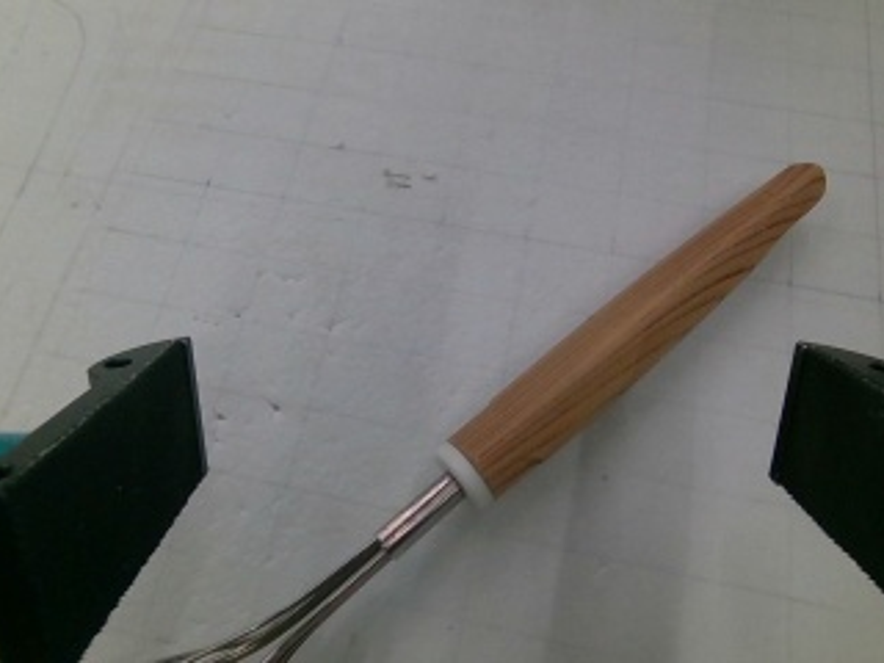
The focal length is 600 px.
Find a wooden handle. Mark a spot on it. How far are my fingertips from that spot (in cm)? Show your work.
Where the fingertips would meet: pixel (482, 365), depth ≈ 11.2 cm
Wooden handle: pixel (540, 410), depth ≈ 12.8 cm
Ahead = object depth - fingertip depth = 12.8 - 11.2 = 1.6 cm
Right of the fingertips ≈ 1.4 cm
Down from the fingertips ≈ 1.1 cm
Total distance = sqrt(ahead^2 + right^2 + down^2) = sqrt(1.6^2 + 1.4^2 + 1.1^2) = 2.4 cm
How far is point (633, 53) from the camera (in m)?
0.193
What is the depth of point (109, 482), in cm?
7.2
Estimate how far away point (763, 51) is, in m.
0.193
